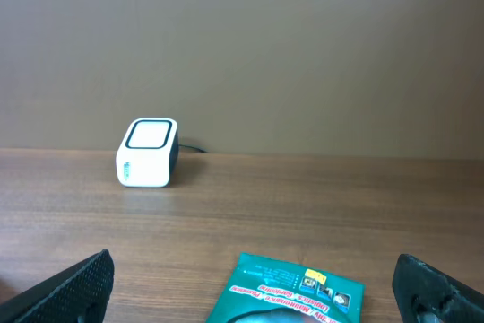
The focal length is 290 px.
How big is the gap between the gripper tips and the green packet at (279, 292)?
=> Roughly 21.0 cm.
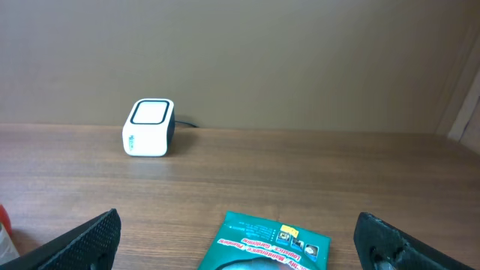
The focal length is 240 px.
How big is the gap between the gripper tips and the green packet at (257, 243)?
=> Roughly 21.1 cm.
